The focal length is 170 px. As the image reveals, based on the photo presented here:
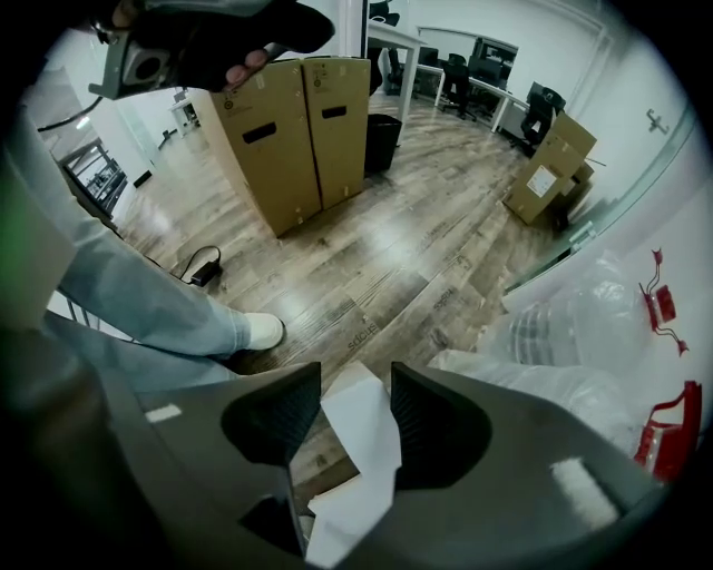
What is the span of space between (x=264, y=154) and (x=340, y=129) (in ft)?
0.87

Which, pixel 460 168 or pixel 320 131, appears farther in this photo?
pixel 460 168

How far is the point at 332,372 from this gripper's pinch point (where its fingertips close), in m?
0.39

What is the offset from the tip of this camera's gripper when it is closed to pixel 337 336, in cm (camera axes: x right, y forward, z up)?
(-4.2, 37.2, -11.1)

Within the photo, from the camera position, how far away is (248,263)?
57.9 centimetres

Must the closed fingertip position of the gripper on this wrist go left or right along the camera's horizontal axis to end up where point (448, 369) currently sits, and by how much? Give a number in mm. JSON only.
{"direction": "right", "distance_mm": 264}

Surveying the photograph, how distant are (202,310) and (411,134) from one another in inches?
74.22

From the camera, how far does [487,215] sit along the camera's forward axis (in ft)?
2.44

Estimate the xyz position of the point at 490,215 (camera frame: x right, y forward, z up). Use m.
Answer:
(0.763, 0.746, 0.367)

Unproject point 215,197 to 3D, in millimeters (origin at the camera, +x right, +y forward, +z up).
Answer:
(-818, 767, 497)

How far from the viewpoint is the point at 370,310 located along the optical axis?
0.52 meters

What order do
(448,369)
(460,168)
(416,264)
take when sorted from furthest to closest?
(460,168), (416,264), (448,369)

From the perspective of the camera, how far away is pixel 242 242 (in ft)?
2.04

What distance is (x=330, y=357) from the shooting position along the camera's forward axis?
0.45m

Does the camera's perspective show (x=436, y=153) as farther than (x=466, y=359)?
Yes

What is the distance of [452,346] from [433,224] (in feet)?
1.68

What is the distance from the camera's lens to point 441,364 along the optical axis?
418mm

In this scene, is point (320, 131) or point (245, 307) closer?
point (320, 131)

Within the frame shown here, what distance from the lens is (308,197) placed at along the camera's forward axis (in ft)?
1.93

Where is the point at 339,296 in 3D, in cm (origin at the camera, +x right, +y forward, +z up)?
(-4.6, 53.3, -4.9)

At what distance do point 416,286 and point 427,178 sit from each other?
722 millimetres

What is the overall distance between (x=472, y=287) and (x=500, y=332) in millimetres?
209

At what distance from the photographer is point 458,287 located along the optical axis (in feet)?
1.81

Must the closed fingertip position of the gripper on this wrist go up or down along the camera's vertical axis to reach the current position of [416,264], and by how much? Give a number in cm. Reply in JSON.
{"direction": "up", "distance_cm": 11.5}

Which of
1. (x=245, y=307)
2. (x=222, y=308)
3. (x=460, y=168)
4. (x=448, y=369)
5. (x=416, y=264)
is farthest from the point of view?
(x=460, y=168)

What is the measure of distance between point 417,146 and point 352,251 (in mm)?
1173

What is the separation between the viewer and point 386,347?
18.38 inches
